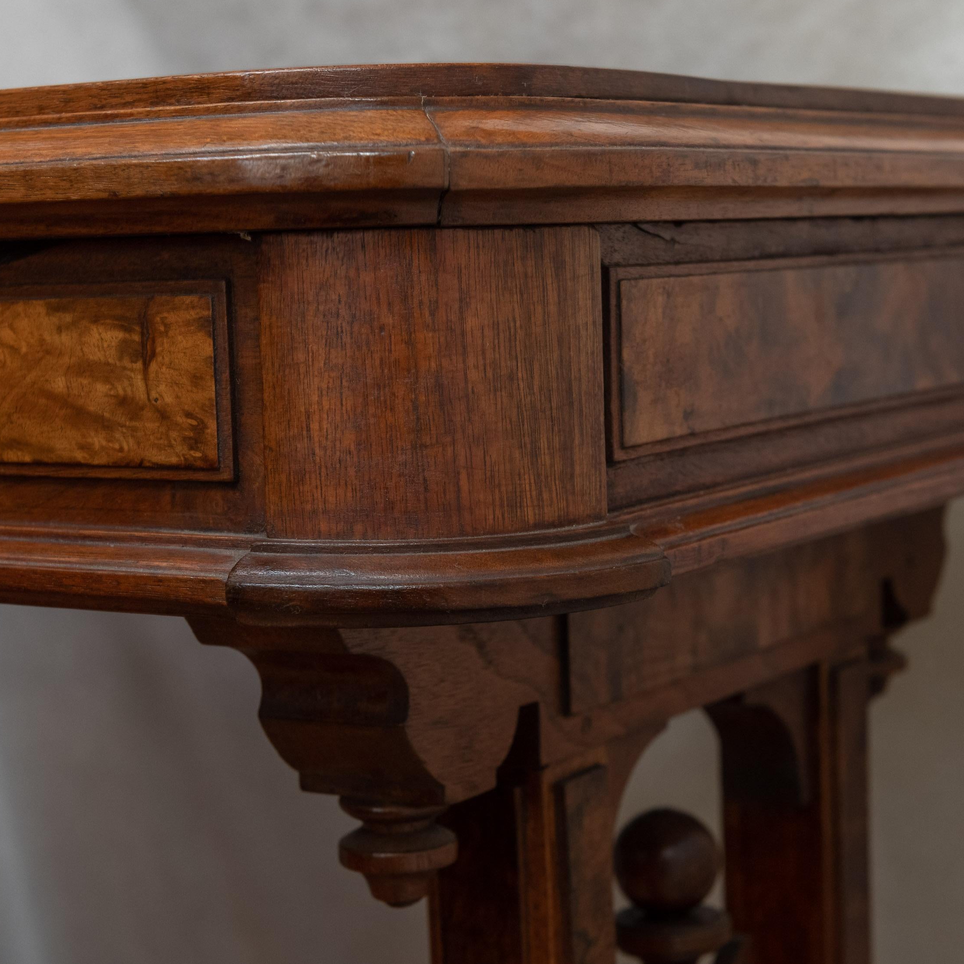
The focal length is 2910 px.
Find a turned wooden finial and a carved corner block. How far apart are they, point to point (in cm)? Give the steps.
Turned wooden finial: pixel (397, 848), depth ≈ 112.1 cm
Carved corner block: pixel (388, 728), depth ≈ 109.3 cm
Gap in the image plane ≈ 4.8 cm
Depth gap = 112.1 - 109.3 = 2.8 cm
Straight-line distance = √(gap in the image plane² + depth gap²) = √(4.8² + 2.8²) = 5.6 cm
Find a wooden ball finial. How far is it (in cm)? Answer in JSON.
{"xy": [666, 862], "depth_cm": 131.5}
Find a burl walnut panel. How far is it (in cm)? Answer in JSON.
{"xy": [828, 334], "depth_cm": 125.0}
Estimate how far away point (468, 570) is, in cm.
103.0
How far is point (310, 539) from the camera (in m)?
1.04
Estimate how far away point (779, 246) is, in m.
1.21
